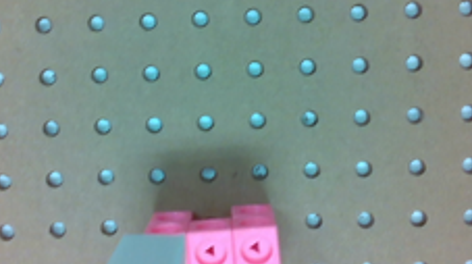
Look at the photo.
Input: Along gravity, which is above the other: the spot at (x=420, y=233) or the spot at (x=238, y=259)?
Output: spot at (x=238, y=259)
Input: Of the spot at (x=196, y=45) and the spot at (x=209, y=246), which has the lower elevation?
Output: spot at (x=196, y=45)
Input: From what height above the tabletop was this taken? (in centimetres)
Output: 30.6
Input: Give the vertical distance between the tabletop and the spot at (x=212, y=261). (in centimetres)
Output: 3.8
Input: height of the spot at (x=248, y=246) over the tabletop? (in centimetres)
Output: 3.7
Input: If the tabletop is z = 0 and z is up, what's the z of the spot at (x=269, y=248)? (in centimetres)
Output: 3.8
